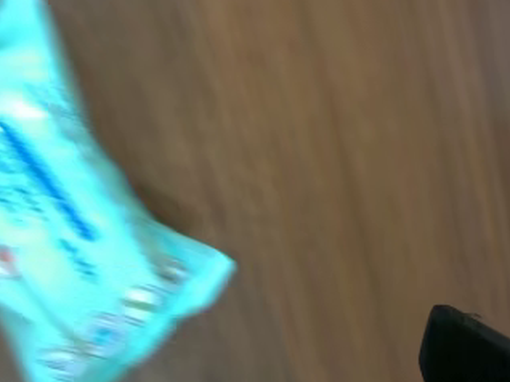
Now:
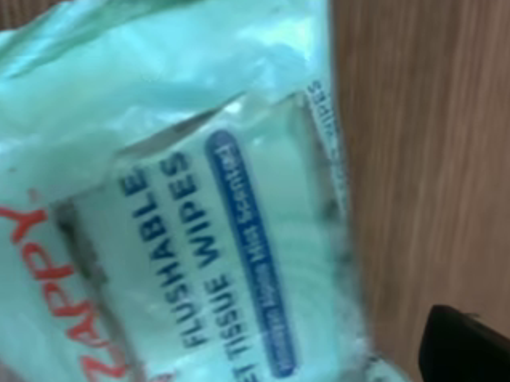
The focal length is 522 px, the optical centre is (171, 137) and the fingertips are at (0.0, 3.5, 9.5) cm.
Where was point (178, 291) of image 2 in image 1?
out of view
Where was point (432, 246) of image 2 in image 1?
[235, 166]
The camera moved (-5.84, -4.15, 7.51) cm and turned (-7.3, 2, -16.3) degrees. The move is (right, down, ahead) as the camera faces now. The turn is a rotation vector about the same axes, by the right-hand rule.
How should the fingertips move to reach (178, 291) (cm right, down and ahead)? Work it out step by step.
Match in image 1: out of view, so can't triangulate
Estimated depth ~ 8.4 cm
Right of the camera = (x - centre x) * depth / focal length = (178 - 171) * 8.4 / 522 = 0.1 cm
Down from the camera = (y - centre y) * depth / focal length = (291 - 137) * 8.4 / 522 = 2.5 cm
From the fingertips = (right, down, depth) - fingertips = (0.1, 2.5, 8.4) - (0.0, 3.5, 9.5) = (0.1, -1.0, -1.1) cm
Between the fingers? maybe
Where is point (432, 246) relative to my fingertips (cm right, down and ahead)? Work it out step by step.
Match in image 1: (235, 166)
Lens distortion: small
Without the rotation = (235, 166) rotated by (7.3, -2, 16.3) degrees = (215, 114)
Shift in x = 215 - 432 = -217 px
Pixels from centre = 215 - 171 = 44 px
Depth = (focal length * move right - pixels from centre * move ahead) / shift = (522 * (-5.84) - 44 * 7.51) / (-217) = (-3048.48 - 330.44) / (-217) = -3378.92 / (-217) = 15.6 cm
Right of the camera = (x - centre x) * depth / focal length = (432 - 171) * 15.6 / 522 = 7.8 cm
Down from the camera = (y - centre y) * depth / focal length = (246 - 137) * 15.6 / 522 = 3.3 cm
From the fingertips = (right, down, depth) - fingertips = (7.8, 3.3, 15.6) - (0.0, 3.5, 9.5) = (7.8, -0.2, 6.1) cm
Between the fingers? no
